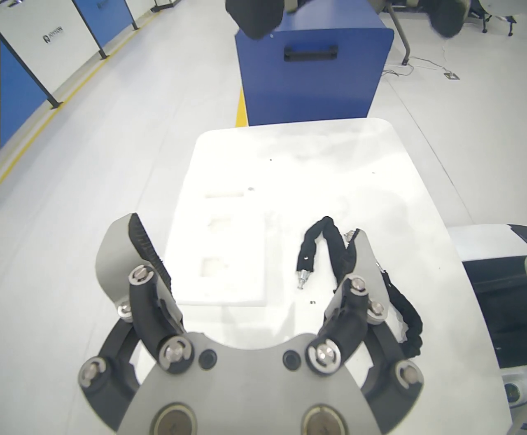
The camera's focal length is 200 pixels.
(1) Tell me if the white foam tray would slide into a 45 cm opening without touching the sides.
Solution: Yep
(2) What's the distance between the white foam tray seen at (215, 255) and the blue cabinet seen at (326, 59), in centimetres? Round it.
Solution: Around 57 cm
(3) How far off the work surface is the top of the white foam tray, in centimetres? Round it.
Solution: Around 4 cm
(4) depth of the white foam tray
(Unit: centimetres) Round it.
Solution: Around 39 cm
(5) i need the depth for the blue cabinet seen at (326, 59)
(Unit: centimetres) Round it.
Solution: Around 50 cm
